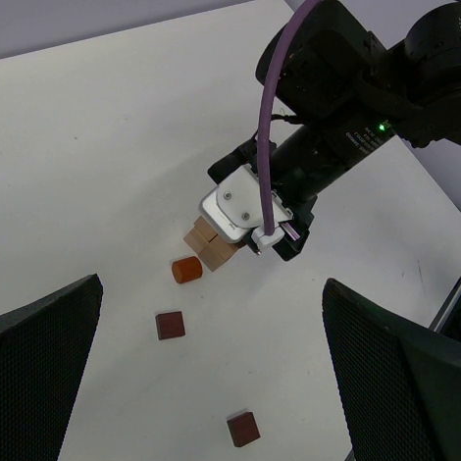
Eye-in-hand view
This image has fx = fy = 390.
Compared with the jaws, the round-edged orange-brown block located at (187, 270) is off to the left.
The along-axis distance from the fingertips to the round-edged orange-brown block located at (187, 270) works out to 190 mm.
From the lens, the small dark reddish-brown wood block located at (243, 431) is about 445 mm away.
Horizontally, the small dark reddish-brown wood block located at (243, 431) is offset from the gripper to the right.
